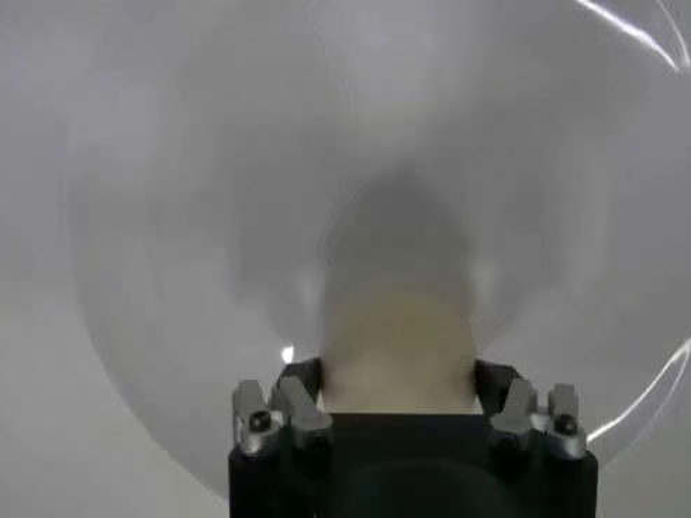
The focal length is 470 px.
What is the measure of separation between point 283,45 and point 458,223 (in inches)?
4.96

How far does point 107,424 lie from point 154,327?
0.061 metres

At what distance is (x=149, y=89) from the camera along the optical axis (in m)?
0.232

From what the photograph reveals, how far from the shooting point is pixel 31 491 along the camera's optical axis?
0.261 m

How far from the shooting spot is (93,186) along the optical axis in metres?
0.234

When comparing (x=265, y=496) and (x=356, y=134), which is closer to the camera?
(x=265, y=496)

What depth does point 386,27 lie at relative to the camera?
0.774 feet

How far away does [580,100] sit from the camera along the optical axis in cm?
23.3

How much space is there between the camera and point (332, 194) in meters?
0.245

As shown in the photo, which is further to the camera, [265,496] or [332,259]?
[332,259]

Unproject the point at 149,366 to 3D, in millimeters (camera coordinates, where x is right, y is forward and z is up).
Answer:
(-103, 251, -57)

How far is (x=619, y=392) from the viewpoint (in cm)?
24.5

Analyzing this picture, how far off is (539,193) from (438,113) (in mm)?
68

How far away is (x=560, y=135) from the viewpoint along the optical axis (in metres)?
0.237

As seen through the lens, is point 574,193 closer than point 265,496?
No

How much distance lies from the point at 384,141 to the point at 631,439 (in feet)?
0.696

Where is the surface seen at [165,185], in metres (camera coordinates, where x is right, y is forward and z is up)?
(-0.090, 0.241, 0.037)
